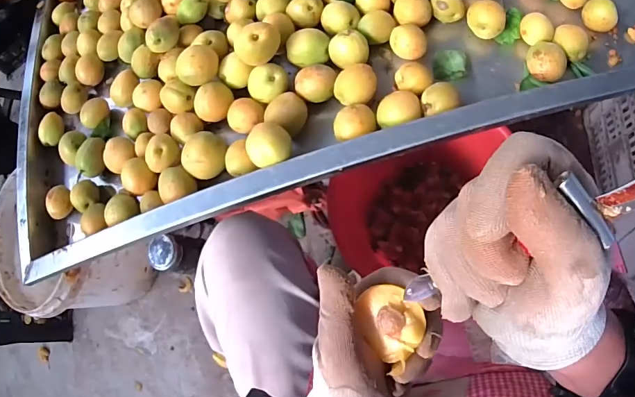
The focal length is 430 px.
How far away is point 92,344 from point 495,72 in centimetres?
107.3

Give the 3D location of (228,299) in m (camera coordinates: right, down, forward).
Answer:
(-0.094, 0.102, 0.426)

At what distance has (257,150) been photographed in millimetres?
430

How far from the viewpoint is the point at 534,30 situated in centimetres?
42.6

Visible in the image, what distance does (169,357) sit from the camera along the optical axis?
2.882ft

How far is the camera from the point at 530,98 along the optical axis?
390mm

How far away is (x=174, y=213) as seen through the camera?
43.9 cm

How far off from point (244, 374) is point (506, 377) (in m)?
0.261

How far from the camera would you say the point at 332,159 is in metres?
0.411

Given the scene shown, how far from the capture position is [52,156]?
0.558 meters

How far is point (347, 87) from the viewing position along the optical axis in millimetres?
446

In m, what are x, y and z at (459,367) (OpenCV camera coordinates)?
(0.120, 0.146, 0.333)

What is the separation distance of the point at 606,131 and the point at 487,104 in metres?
0.512

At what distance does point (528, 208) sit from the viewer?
0.430ft

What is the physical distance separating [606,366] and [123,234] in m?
0.472

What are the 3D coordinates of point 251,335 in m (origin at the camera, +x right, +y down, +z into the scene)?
(-0.070, 0.137, 0.413)

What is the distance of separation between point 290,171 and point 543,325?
0.302 m

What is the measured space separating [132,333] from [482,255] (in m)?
0.949
